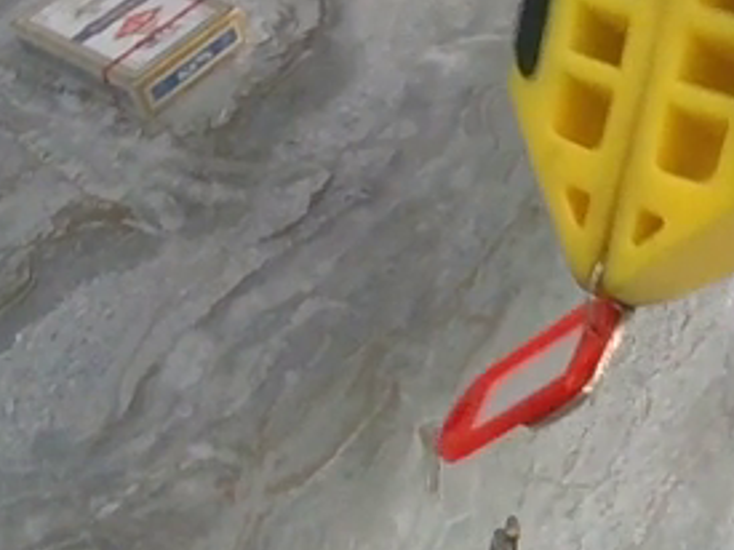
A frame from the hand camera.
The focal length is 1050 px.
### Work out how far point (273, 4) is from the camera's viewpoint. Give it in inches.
19.1 in

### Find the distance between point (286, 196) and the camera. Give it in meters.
0.397 m

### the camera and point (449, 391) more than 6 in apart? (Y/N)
Y

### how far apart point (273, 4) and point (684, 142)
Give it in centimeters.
35.9 cm

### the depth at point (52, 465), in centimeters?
33.5 cm

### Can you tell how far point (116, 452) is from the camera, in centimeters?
33.3 cm

